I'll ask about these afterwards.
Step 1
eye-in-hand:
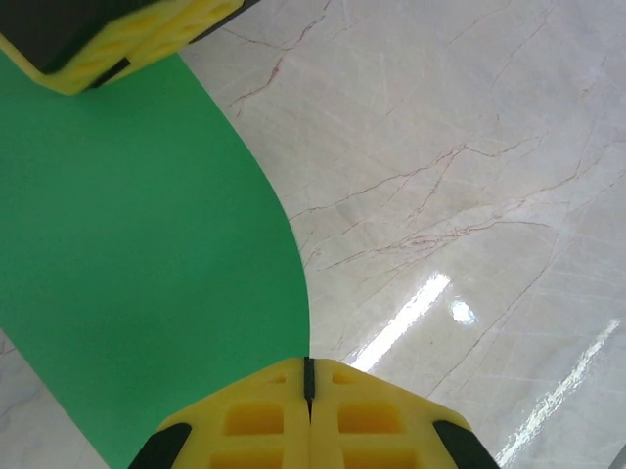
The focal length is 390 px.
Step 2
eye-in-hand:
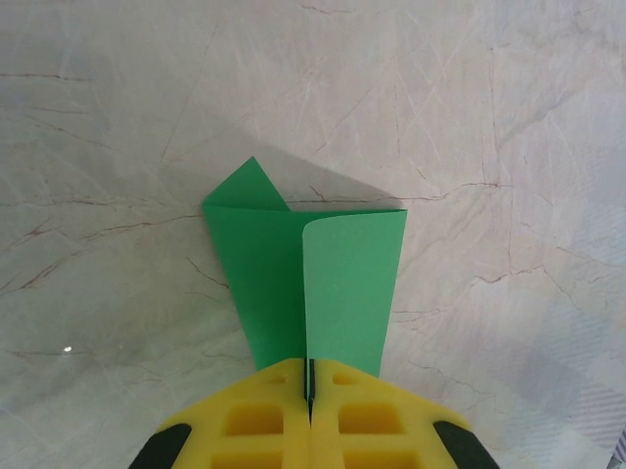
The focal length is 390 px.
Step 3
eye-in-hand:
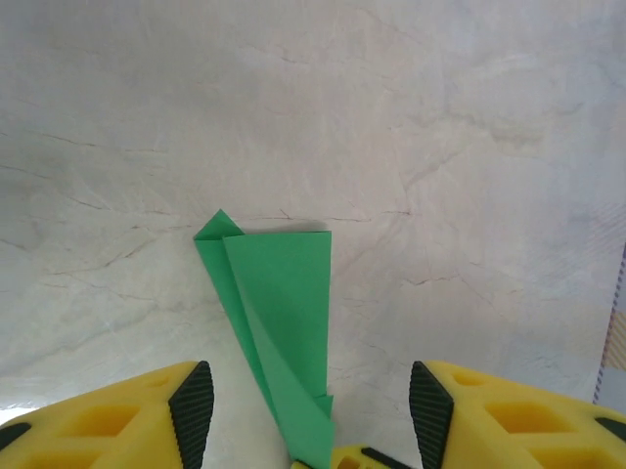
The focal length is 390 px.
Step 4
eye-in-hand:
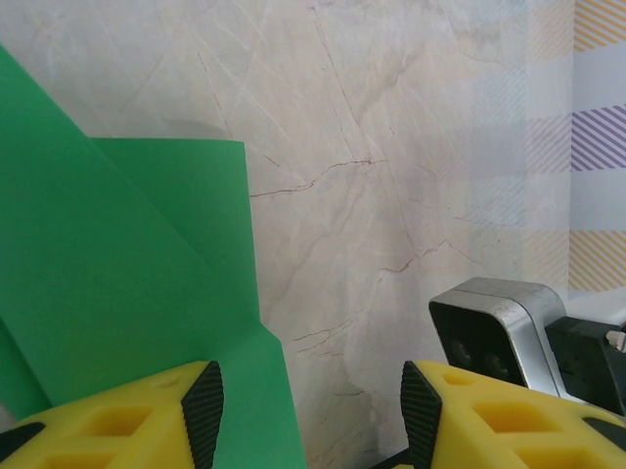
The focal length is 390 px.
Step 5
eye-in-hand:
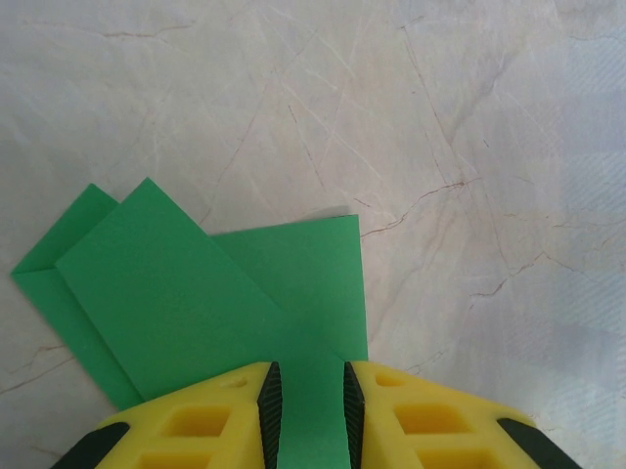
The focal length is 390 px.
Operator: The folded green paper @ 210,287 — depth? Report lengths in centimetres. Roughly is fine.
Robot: about 8 centimetres
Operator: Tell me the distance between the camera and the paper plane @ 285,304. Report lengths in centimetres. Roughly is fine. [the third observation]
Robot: about 21 centimetres
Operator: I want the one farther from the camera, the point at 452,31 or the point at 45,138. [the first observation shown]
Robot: the point at 452,31
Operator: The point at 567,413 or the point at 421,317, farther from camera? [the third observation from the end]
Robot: the point at 421,317
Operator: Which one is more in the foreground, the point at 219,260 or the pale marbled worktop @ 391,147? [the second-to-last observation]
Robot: the point at 219,260
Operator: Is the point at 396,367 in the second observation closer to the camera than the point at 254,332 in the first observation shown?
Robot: no
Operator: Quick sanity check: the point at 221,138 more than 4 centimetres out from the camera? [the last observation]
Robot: yes
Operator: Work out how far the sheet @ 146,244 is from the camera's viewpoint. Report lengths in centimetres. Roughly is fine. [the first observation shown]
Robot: about 13 centimetres
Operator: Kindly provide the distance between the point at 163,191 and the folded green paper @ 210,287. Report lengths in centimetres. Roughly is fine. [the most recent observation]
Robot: about 2 centimetres
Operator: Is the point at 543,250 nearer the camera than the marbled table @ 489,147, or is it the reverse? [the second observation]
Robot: the marbled table @ 489,147
